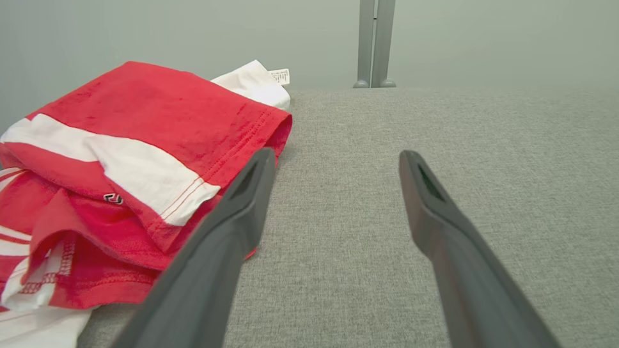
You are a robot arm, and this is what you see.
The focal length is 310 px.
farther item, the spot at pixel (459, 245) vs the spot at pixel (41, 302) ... the spot at pixel (41, 302)
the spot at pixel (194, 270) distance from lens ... 0.066 meters
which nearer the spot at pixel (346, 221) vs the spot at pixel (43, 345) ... the spot at pixel (43, 345)
